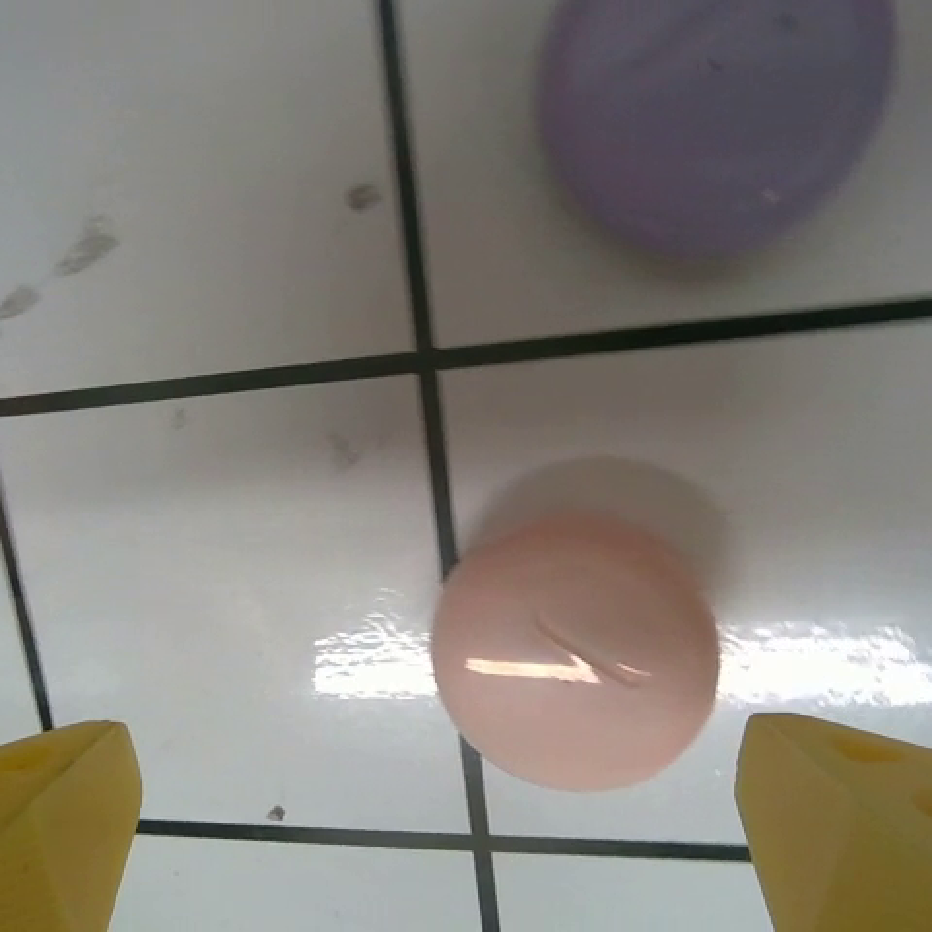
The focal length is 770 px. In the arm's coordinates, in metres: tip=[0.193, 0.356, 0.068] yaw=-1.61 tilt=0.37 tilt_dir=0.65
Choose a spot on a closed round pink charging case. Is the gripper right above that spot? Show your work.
Closed round pink charging case: at (575, 649)
Where the gripper would land: (489, 633)
Offset right in the picture ≈ 0.014 m
Offset up in the picture ≈ -0.002 m
Picture right, in the arm's axes = (cos(yaw), sin(yaw)) = (cos(-1.61), sin(-1.61)) = (-0.039, -0.999)
Picture up, in the arm's axes = (-sin(yaw), cos(yaw)) = (0.999, -0.039)
Move = offset right × picture right + offset up × picture up = 0.014 × (-0.039, -0.999) + (-0.002) × (0.999, -0.039) = (-0.003, -0.014) m
Goal = tip + move = (0.193, 0.356) + (-0.003, -0.014) = (0.190, 0.342) m
Distance to move = √((-0.003)² + (-0.014)²) = 0.014 m
Lined up (within 0.02 m)? 0.014 < 0.02, so yes
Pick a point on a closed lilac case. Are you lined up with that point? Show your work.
Closed lilac case: at (709, 117)
Where the gripper would land: (489, 633)
Offset right in the picture ≈ 0.032 m
Offset up in the picture ≈ 0.079 m
Picture right, in the arm's axes = (cos(yaw), sin(yaw)) = (cos(-1.61), sin(-1.61)) = (-0.039, -0.999)
Picture up, in the arm's axes = (-sin(yaw), cos(yaw)) = (0.999, -0.039)
Move = offset right × picture right + offset up × picture up = 0.032 × (-0.039, -0.999) + 0.079 × (0.999, -0.039) = (0.078, -0.035) m
Goal = tip + move = (0.193, 0.356) + (0.078, -0.035) = (0.271, 0.321) m
Distance to move = √(0.078² + (-0.035)²) = 0.085 m
Lined up (within 0.02 m)? 0.085 ≥ 0.02, so no
